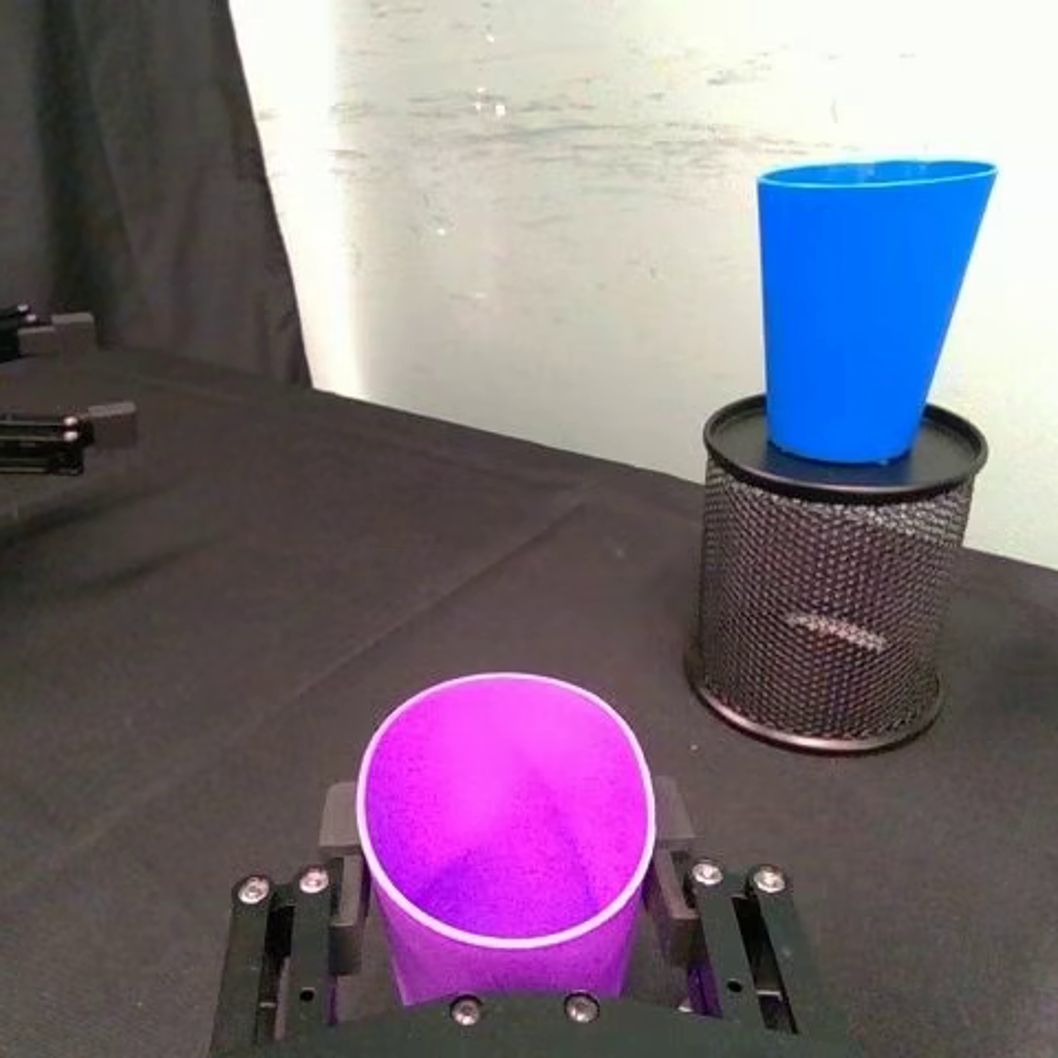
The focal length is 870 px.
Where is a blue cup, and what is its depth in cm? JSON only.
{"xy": [865, 241], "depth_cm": 22.2}
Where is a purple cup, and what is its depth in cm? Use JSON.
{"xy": [508, 805], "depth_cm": 17.1}
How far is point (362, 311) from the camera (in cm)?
104.1
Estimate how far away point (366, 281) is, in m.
1.017
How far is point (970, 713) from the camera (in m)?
0.295
